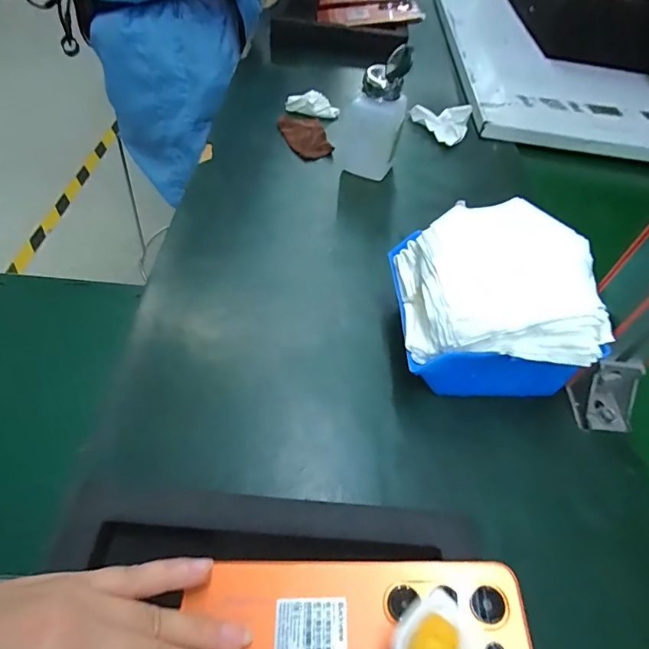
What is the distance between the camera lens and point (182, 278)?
403mm

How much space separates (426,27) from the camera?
29.01 inches

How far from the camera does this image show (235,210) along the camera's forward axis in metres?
0.458

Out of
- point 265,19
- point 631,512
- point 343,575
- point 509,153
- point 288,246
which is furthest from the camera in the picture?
point 265,19

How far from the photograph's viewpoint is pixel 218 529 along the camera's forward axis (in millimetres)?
248

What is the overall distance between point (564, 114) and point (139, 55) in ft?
2.396

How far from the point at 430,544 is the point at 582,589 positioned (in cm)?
9.4

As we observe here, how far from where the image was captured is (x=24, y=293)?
2.270ft

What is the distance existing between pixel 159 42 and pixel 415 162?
62.5 cm

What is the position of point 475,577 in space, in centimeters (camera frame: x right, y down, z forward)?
(7.6, 12.7, 23.0)

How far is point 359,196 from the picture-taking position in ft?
1.676

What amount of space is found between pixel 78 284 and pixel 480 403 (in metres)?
0.615

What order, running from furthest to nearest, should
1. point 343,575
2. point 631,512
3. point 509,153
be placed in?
point 509,153, point 631,512, point 343,575

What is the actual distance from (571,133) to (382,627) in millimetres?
647

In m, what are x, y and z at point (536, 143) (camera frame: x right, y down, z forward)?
(0.286, -0.245, 0.619)

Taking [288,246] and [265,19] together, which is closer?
[288,246]

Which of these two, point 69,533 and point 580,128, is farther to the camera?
point 580,128

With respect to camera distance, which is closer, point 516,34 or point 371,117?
point 371,117

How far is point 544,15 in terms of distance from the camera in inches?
30.65

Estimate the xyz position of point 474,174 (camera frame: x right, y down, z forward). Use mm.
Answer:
(188, -189, 576)

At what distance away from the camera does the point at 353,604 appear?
0.230 metres

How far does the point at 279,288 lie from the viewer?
41.9 cm

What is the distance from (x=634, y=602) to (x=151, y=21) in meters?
1.044
